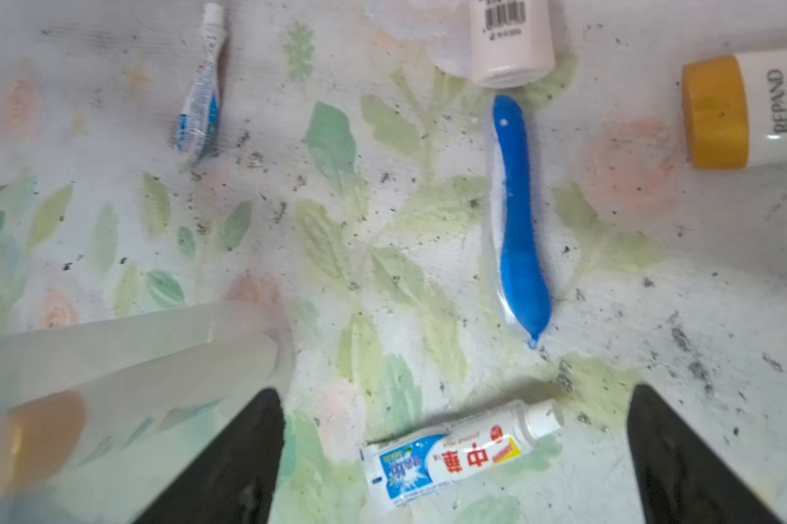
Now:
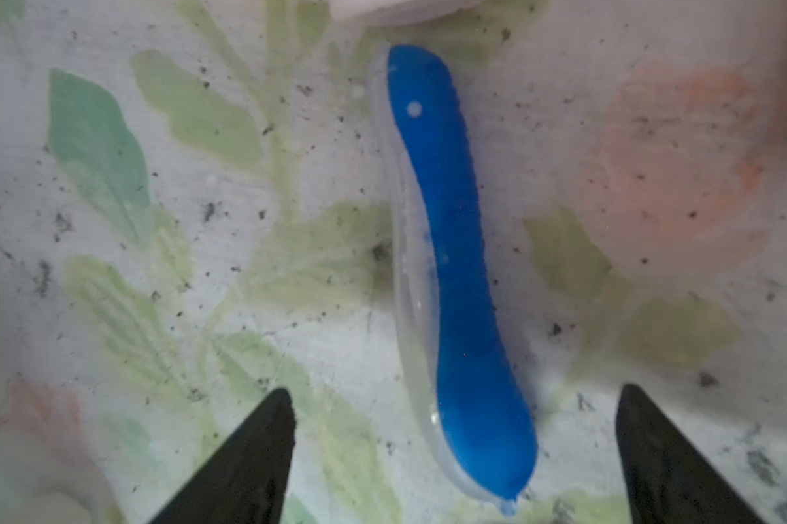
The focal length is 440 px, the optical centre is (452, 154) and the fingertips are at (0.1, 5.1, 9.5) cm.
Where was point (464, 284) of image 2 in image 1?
[520, 208]
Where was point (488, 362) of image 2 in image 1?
[529, 255]
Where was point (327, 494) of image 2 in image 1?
[422, 355]
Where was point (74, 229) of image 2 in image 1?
[306, 184]
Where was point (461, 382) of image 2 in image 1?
[513, 263]
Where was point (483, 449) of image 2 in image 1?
[522, 303]
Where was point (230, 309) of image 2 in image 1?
[385, 233]
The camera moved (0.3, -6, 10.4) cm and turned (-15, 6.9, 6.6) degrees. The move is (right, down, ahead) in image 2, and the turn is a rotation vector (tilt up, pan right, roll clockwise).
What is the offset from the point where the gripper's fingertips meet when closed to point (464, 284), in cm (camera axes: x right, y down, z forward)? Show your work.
In image 1: (520, 208)
Lens distortion: small
Corrected for the turn = (520, 208) rotated by (15, -6.9, -6.6) degrees = (466, 87)
Parallax in y = 87 − 284 = -197 px
Pixels from centre = 87 − 154 = -67 px
Depth = (focal length × move down − pixels from centre × move ahead) ÷ parallax = (440 × (-6) − (-67) × 10.4) ÷ (-197) = (-2640 − (-696.8)) ÷ (-197) = -1943.2 ÷ (-197) = 9.9 cm
Right of the camera ≈ 0.3 cm
Down from the camera ≈ 2.7 cm
Offset = (right, down, depth) − fingertips = (0.3, 2.7, 9.9) − (0.1, 5.1, 9.5) = (0.2, -2.4, 0.4) cm
Would the fingertips close on that exact spot? no
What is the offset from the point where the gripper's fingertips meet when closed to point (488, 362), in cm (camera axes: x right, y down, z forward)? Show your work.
In image 1: (529, 255)
Lens distortion: small
Corrected for the turn = (529, 255) rotated by (15, -6.9, -6.6) degrees = (478, 131)
Parallax in y = 131 − 362 = -231 px
Pixels from centre = 131 − 154 = -23 px
Depth = (focal length × move down − pixels from centre × move ahead) ÷ parallax = (440 × (-6) − (-23) × 10.4) ÷ (-231) = (-2640 − (-239.2)) ÷ (-231) = -2400.8 ÷ (-231) = 10.4 cm
Right of the camera ≈ 0.9 cm
Down from the camera ≈ 4.6 cm
Offset = (right, down, depth) − fingertips = (0.9, 4.6, 10.4) − (0.1, 5.1, 9.5) = (0.8, -0.5, 0.9) cm
Would the fingertips close on that exact spot? maybe
